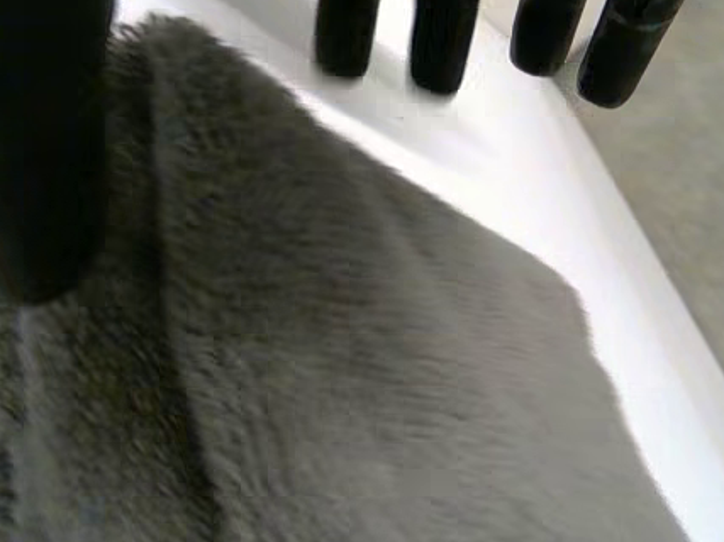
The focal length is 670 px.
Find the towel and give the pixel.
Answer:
(367, 424)

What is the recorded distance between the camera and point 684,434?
48.0cm

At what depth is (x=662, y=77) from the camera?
2.613 feet

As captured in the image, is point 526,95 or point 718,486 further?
point 526,95

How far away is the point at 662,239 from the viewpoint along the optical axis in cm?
74.4

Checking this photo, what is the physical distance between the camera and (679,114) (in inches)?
30.32

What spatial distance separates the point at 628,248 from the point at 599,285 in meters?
0.164

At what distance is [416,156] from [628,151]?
49.4 centimetres

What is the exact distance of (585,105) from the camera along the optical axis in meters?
0.859

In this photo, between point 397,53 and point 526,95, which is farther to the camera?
point 526,95

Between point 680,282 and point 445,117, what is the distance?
14.91 inches

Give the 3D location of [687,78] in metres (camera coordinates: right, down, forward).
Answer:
(0.378, -0.224, 0.774)

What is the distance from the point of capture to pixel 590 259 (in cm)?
55.4

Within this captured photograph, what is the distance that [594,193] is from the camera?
69.5cm

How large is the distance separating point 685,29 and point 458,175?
52.5 centimetres

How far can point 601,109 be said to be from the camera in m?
0.843

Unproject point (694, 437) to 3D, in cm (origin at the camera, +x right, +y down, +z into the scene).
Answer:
(24.0, 12.0, 49.0)
